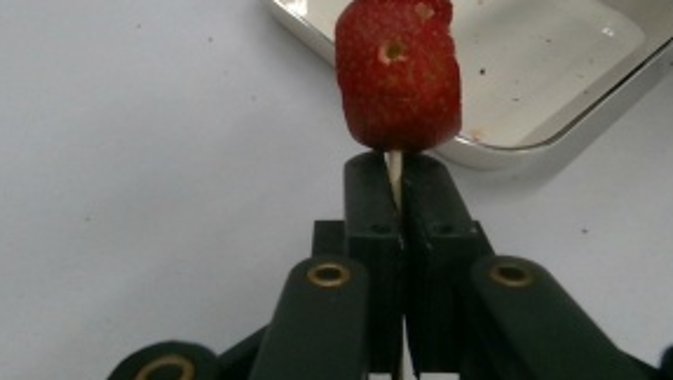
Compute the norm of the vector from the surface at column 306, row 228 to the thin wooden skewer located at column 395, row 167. Roughly 76 millimeters in a straight line.
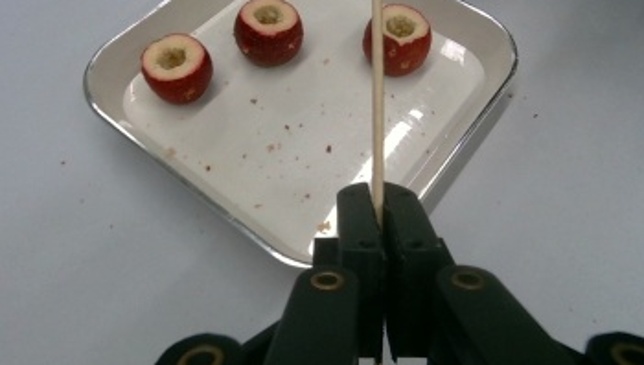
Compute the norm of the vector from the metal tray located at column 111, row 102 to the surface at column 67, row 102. Roughly 29 millimeters in a straight line.
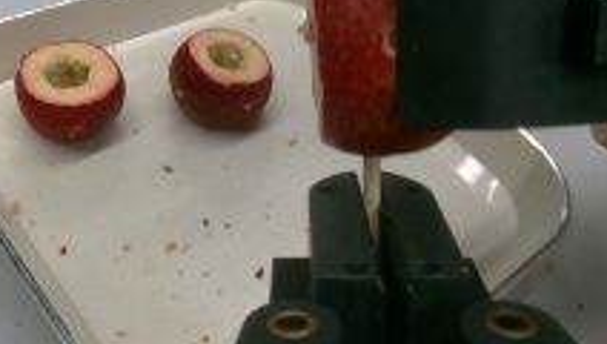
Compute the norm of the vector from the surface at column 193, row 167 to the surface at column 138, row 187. Roughly 17 millimeters in a straight line.
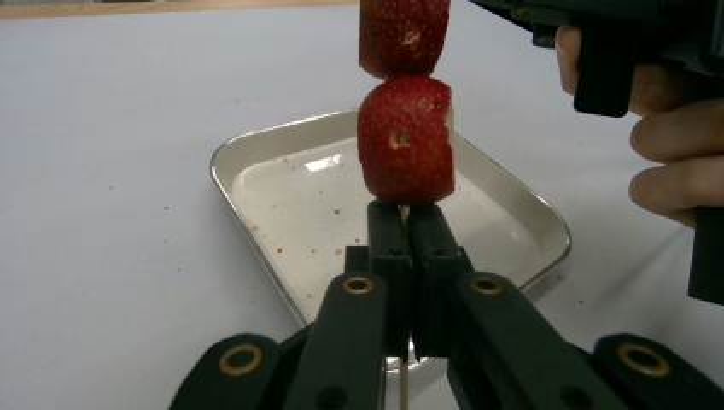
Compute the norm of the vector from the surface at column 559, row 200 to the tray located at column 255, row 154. Roughly 193 millimeters in a straight line.
